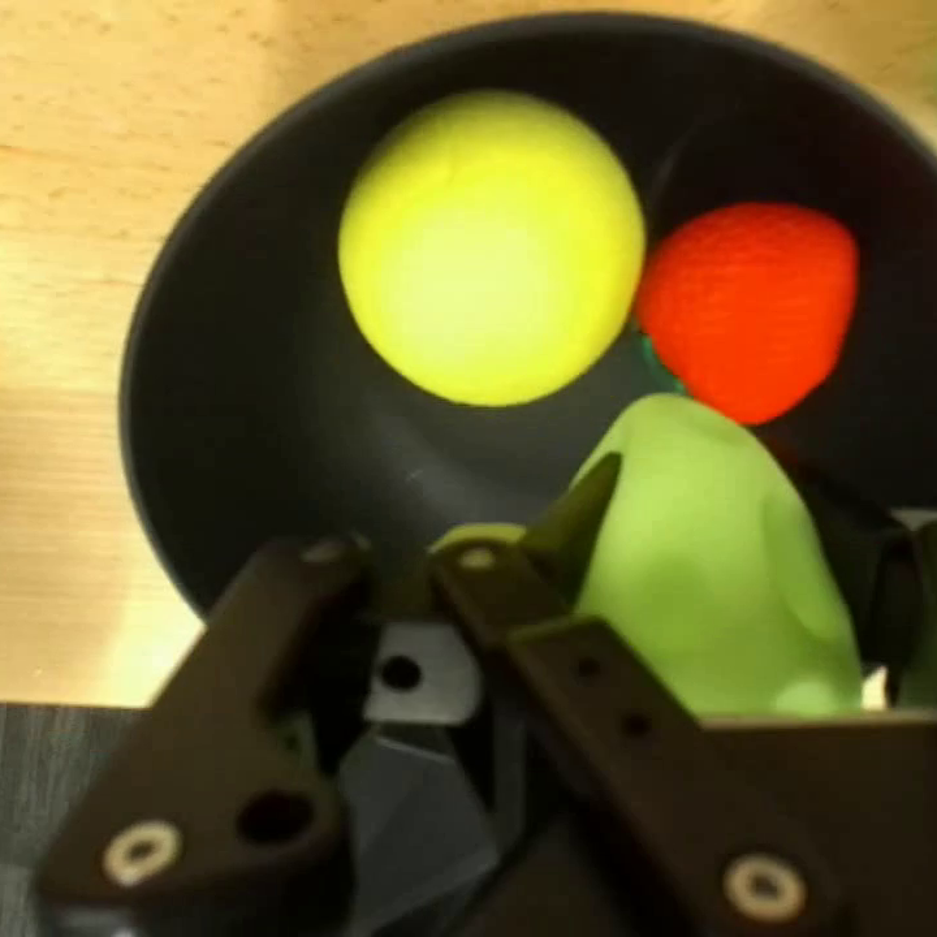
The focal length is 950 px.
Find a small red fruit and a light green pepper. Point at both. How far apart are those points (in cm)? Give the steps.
Small red fruit: pixel (752, 312), depth: about 19.0 cm
Light green pepper: pixel (711, 573), depth: about 12.2 cm
Gap across the image: about 4.9 cm
Depth gap = 19.0 - 12.2 = 6.8 cm
Distance = sqrt(gap across the image^2 + depth gap^2) = sqrt(4.9^2 + 6.8^2) = 8.4 cm
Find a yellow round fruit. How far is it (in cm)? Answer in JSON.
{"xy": [492, 249], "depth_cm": 16.6}
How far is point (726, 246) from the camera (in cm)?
19.1
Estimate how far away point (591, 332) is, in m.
0.182
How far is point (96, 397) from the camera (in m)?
0.254
